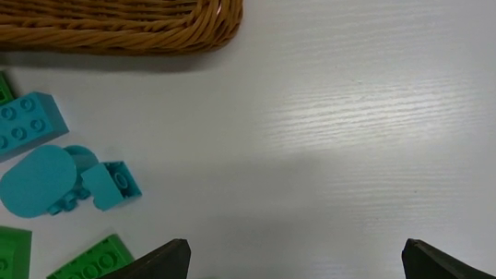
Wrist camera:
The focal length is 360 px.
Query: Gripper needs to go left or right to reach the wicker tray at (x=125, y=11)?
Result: Left for the wicker tray at (x=125, y=11).
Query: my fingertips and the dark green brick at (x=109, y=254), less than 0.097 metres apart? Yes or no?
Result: No
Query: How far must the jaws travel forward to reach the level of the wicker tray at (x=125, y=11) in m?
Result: Around 0.199 metres forward.
